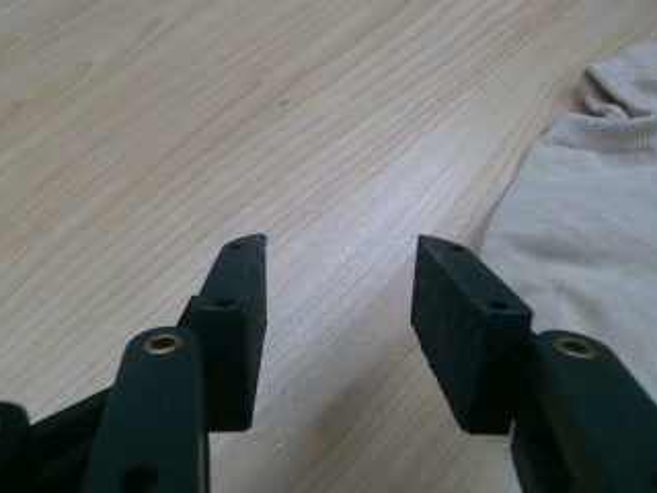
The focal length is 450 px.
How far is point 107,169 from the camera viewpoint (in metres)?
0.195

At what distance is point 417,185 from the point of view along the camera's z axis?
17.7cm

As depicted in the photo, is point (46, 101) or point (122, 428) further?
point (46, 101)

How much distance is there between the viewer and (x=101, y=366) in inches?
5.78

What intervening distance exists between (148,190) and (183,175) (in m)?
0.016

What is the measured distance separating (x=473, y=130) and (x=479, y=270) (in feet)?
0.386

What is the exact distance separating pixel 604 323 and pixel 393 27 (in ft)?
0.559

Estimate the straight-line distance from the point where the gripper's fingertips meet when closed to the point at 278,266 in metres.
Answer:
0.054

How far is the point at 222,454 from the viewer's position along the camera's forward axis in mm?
130

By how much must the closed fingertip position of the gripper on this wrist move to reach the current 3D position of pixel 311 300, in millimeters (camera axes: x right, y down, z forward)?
(-8, 17, 42)

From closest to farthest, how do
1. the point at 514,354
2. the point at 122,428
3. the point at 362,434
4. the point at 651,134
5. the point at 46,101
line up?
the point at 122,428
the point at 514,354
the point at 362,434
the point at 651,134
the point at 46,101

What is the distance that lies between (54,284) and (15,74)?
6.01 inches

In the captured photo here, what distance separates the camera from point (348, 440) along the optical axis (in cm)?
13.0

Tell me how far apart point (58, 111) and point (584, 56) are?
0.835 ft

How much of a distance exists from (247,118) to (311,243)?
76mm

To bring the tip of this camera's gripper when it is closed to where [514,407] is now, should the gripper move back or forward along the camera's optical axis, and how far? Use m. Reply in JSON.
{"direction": "back", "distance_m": 0.036}

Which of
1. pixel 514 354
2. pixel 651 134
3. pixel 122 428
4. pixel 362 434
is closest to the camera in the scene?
pixel 122 428

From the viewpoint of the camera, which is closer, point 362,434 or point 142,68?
point 362,434

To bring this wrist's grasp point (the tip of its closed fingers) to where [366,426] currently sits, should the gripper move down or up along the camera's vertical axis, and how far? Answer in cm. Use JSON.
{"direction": "down", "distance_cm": 5.1}

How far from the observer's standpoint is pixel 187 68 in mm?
228

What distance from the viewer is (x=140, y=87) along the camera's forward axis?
22.3 cm

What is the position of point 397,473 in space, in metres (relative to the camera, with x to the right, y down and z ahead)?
(0.019, 0.063, 0.125)

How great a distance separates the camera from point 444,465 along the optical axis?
12.6 cm

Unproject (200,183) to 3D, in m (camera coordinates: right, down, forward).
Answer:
(-0.055, -0.027, 0.186)

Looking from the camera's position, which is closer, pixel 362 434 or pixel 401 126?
pixel 362 434

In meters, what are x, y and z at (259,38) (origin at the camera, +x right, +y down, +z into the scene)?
(-0.037, -0.112, 0.236)

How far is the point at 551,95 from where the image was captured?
0.643 feet
